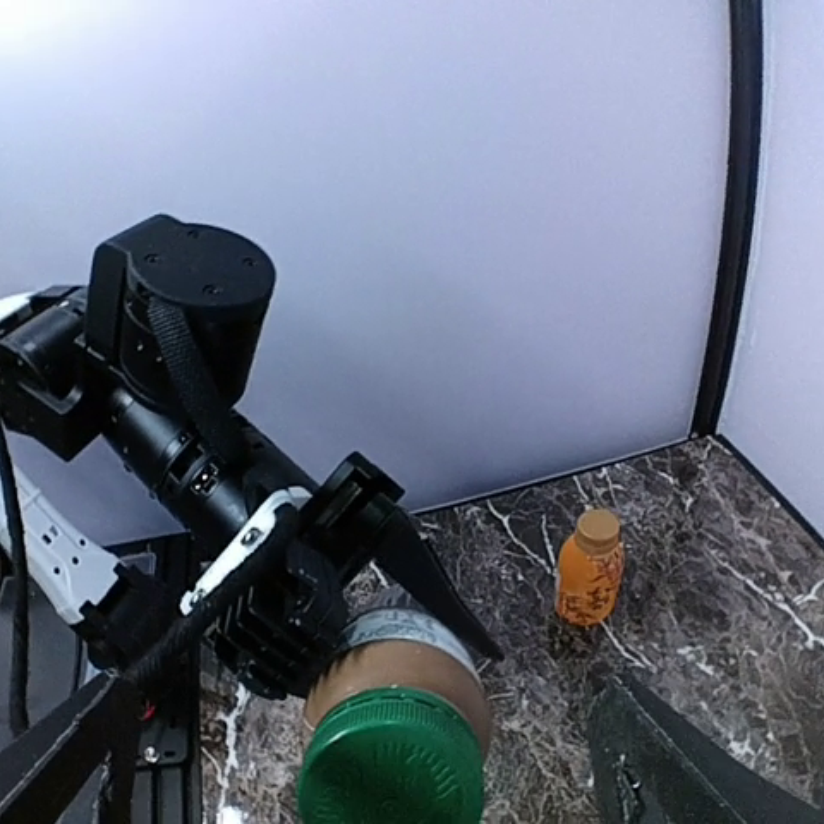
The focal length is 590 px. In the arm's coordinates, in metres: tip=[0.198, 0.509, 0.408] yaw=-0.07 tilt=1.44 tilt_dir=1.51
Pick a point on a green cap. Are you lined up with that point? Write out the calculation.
Green cap: at (393, 756)
Where the gripper would land, going straight down: (376, 753)
Error right in the image ≈ 0.004 m
Error up in the image ≈ 0.000 m
Image right, in the arm's axes = (cos(yaw), sin(yaw)) = (cos(-0.07), sin(-0.07)) = (0.998, -0.070)
Image up, in the arm's axes = (-sin(yaw), cos(yaw)) = (0.070, 0.998)
Move = error right · image right + error up · image up = 0.004 · (0.998, -0.070) + 0.000 · (0.070, 0.998) = (0.004, 0.000) m
New position = tip + move = (0.198, 0.509) + (0.004, 0.000) = (0.202, 0.509) m
Length of the move = √(0.004² + 0.000²) = 0.004 m
Lined up (within 0.02 m)? 0.004 < 0.02, so yes
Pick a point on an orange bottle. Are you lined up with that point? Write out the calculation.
Orange bottle: at (593, 558)
Where the gripper would land, going straight down: (376, 753)
Error right in the image ≈ 0.171 m
Error up in the image ≈ 0.284 m
Image right, in the arm's axes = (cos(yaw), sin(yaw)) = (cos(-0.07), sin(-0.07)) = (0.998, -0.070)
Image up, in the arm's axes = (-sin(yaw), cos(yaw)) = (0.070, 0.998)
Move = error right · image right + error up · image up = 0.171 · (0.998, -0.070) + 0.284 · (0.070, 0.998) = (0.191, 0.271) m
New position = tip + move = (0.198, 0.509) + (0.191, 0.271) = (0.389, 0.780) m
Length of the move = √(0.191² + 0.271²) = 0.332 m
Lined up (within 0.02 m)? 0.332 ≥ 0.02, so no
